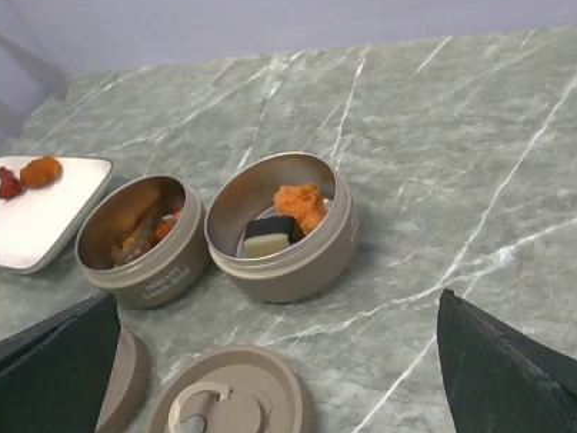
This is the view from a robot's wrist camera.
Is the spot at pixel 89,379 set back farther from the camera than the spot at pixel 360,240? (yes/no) No.
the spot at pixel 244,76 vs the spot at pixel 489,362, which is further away The spot at pixel 244,76.
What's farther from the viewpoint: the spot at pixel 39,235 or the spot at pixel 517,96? The spot at pixel 39,235.
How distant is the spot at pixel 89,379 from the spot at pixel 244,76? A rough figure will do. Approx. 60 centimetres.
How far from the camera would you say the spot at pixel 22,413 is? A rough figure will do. Approx. 10 centimetres.
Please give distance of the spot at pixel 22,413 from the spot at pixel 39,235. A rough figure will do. Approx. 55 centimetres.
